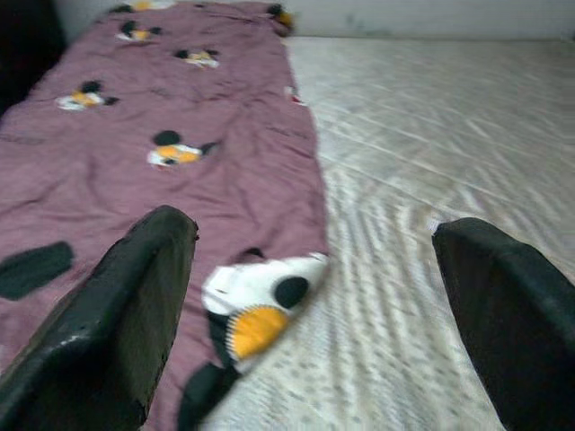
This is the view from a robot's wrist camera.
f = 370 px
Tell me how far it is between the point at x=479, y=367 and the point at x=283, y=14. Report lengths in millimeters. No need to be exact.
1320 millimeters
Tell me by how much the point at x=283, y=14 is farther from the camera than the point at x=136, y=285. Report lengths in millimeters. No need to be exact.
1141 millimeters
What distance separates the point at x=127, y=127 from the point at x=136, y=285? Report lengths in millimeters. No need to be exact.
755 millimeters
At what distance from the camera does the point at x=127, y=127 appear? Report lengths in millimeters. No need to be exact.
733 millimeters
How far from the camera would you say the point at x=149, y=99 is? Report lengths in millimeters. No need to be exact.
821 millimeters
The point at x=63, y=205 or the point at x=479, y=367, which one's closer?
the point at x=479, y=367
